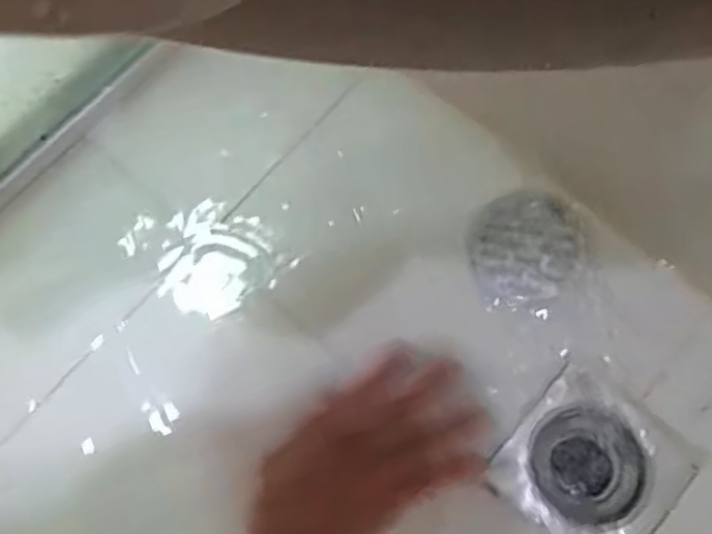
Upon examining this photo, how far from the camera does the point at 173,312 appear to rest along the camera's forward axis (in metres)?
0.53

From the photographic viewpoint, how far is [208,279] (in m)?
0.54

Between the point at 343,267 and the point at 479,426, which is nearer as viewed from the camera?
the point at 479,426

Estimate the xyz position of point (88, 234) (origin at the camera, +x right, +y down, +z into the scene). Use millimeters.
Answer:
(-195, -24, 544)

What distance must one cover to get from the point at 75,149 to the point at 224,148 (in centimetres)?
10.9

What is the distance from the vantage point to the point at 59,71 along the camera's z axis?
508 mm

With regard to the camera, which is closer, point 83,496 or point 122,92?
point 83,496

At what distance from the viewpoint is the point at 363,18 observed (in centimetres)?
29.8

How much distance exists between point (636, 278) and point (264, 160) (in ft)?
0.91

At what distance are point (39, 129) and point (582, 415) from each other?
424 millimetres

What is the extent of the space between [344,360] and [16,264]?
0.804 ft

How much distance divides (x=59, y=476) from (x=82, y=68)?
0.28 metres

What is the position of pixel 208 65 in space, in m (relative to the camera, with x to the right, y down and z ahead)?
(-0.110, -0.150, 0.557)

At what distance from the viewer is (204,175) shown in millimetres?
556

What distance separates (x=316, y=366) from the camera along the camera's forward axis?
0.51 meters

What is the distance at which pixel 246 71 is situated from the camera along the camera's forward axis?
0.56 metres

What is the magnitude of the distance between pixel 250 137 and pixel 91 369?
0.665 feet

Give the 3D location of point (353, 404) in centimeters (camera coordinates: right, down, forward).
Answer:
(-0.2, 8.5, 46.5)

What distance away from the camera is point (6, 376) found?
1.688 ft

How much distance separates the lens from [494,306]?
20.22 inches

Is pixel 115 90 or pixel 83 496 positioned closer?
pixel 83 496
